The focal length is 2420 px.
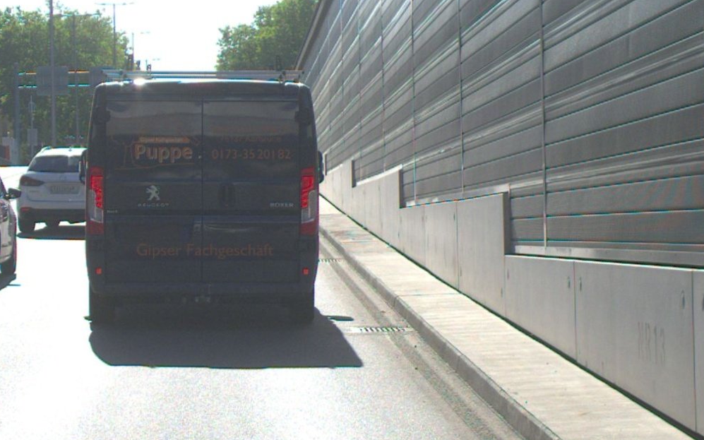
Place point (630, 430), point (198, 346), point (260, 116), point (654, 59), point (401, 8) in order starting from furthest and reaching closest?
1. point (401, 8)
2. point (260, 116)
3. point (198, 346)
4. point (654, 59)
5. point (630, 430)

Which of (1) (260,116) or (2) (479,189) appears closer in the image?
(1) (260,116)

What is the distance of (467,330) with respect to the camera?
1904cm

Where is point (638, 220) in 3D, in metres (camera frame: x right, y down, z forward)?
(1.68, 0.00, 14.34)

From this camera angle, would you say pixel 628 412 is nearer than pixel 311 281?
Yes

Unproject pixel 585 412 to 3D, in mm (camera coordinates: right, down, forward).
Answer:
(1260, 1036, 13197)

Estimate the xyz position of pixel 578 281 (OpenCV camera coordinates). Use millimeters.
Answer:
(1536, 412, 16513)

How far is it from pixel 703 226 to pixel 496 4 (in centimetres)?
1006

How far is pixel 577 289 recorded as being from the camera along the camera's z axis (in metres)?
16.8

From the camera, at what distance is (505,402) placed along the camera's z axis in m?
14.9

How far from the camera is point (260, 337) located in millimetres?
20027

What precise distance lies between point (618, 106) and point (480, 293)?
316 inches

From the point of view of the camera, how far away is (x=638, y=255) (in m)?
14.4

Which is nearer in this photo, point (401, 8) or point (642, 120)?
point (642, 120)

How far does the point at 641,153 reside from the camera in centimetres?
1423

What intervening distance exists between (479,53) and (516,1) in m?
3.17

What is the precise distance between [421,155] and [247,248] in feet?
40.1

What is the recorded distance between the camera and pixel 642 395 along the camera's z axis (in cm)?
1392

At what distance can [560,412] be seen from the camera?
13.3 metres

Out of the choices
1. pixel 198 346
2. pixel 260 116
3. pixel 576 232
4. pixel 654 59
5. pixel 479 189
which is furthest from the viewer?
pixel 479 189

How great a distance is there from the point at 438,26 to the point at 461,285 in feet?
19.7

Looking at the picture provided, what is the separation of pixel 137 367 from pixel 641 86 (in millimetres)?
4807

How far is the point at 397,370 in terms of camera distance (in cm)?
1738
